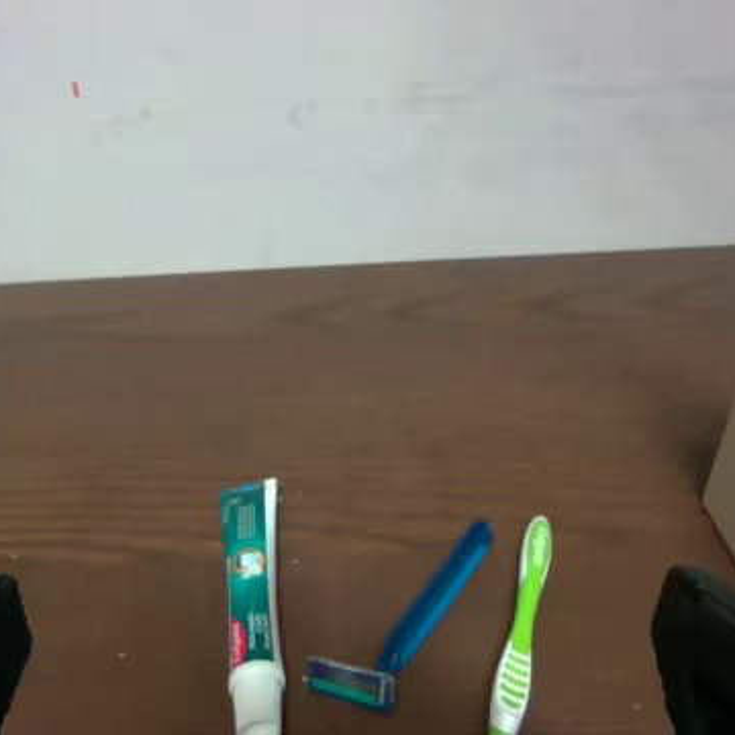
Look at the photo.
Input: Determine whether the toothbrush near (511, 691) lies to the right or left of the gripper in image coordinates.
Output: right
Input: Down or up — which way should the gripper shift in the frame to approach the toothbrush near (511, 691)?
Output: down
